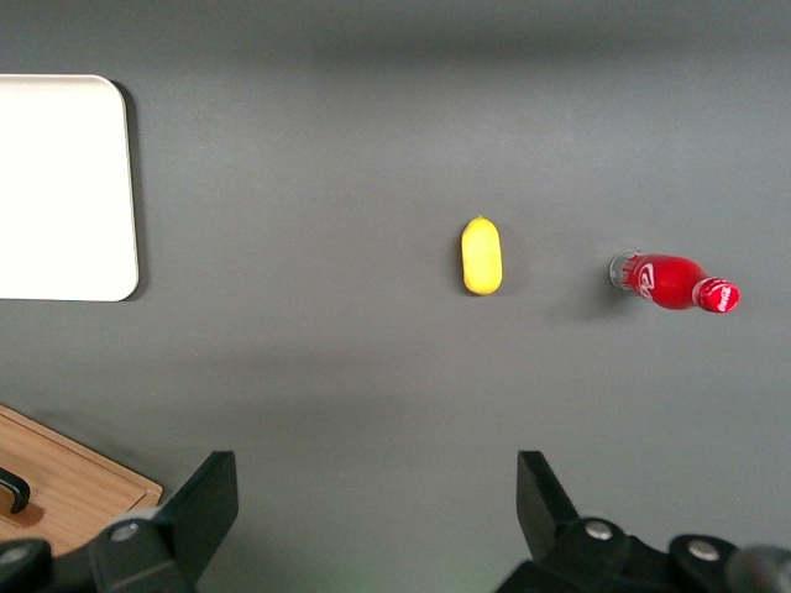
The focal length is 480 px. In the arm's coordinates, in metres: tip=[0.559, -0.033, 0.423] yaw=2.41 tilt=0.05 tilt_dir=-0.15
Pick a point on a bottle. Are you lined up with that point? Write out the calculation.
Bottle: at (671, 281)
Spot straight below the gripper: (408, 287)
Offset right in the image ≈ 0.247 m
Offset up in the image ≈ 0.020 m
Image right, in the arm's axes = (cos(yaw), sin(yaw)) = (cos(2.41), sin(2.41)) = (-0.744, 0.668)
Image up, in the arm's axes = (-sin(yaw), cos(yaw)) = (-0.668, -0.744)
Move = offset right * image right + offset up * image up = 0.247 * (-0.744, 0.668) + 0.020 * (-0.668, -0.744) = (-0.197, 0.150) m
New position = tip + move = (0.559, -0.033) + (-0.197, 0.150) = (0.362, 0.117) m
Length of the move = sqrt((-0.197)^2 + 0.150^2) = 0.248 m
Lined up (within 0.02 m)? 0.248 >= 0.02, so no
